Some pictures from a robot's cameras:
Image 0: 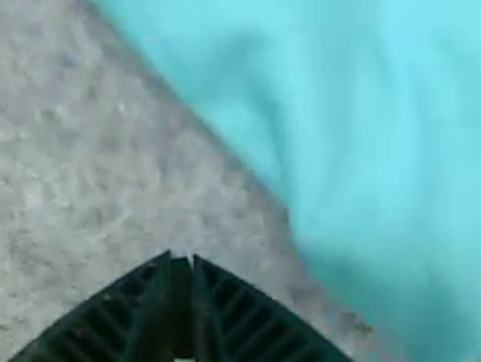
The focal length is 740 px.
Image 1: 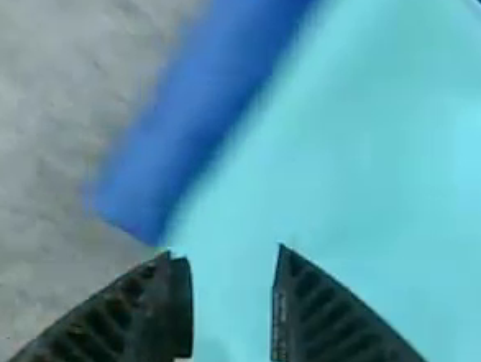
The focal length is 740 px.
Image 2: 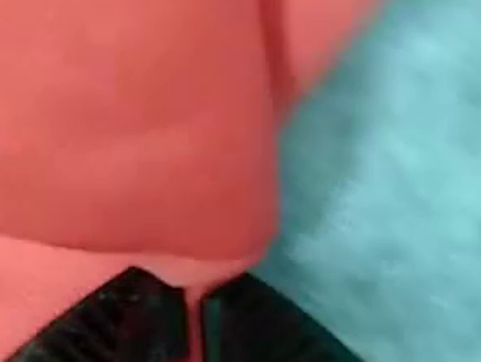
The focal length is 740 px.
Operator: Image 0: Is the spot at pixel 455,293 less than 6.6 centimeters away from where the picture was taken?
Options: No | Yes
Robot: No
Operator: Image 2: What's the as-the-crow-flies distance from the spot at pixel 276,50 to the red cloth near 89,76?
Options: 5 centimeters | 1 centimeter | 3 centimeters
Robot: 3 centimeters
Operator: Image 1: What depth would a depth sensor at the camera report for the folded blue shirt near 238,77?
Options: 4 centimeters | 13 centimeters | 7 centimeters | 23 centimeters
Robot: 23 centimeters
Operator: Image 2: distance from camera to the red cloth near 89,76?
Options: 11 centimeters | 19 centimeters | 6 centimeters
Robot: 11 centimeters
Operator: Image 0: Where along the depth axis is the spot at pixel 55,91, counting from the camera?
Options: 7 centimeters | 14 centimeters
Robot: 14 centimeters
